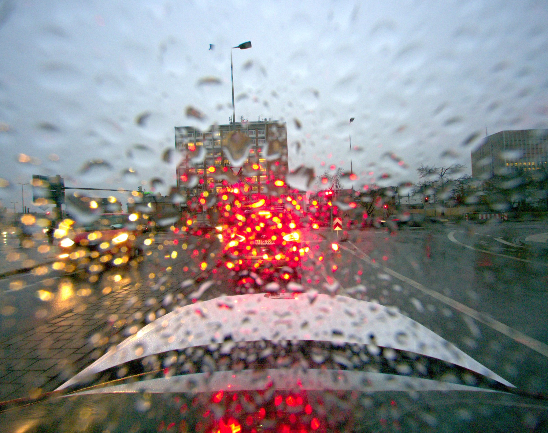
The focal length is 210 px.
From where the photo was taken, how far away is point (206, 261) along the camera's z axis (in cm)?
675

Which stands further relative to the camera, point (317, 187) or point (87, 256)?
point (317, 187)

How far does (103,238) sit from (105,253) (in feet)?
1.73

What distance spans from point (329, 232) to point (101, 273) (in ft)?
35.5

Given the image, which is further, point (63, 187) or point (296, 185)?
point (63, 187)

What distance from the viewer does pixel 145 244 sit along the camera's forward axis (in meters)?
8.21

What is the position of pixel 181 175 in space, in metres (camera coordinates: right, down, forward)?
(-36.97, -14.90, 78.52)

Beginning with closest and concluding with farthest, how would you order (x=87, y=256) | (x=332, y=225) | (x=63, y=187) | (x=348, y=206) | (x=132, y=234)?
(x=87, y=256) → (x=132, y=234) → (x=332, y=225) → (x=348, y=206) → (x=63, y=187)

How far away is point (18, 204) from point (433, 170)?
3933 inches

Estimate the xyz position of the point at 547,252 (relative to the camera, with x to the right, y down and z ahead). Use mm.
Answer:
(9833, 1342, 7478)

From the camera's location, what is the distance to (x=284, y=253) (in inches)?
188

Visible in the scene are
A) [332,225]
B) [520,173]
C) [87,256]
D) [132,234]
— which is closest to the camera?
[87,256]

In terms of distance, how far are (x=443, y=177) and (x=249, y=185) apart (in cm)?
5151

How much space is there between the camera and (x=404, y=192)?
76055mm

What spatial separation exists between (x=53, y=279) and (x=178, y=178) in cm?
7967

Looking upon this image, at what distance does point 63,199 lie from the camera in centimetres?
1855

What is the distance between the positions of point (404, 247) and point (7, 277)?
14768mm

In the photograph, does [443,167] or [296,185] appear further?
[443,167]

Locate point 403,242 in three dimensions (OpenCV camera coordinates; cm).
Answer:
(649, 140, 1059)

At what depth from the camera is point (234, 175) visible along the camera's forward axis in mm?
12724

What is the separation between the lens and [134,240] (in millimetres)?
8137

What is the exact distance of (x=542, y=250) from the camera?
25.4ft

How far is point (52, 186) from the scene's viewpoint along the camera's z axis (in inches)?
707
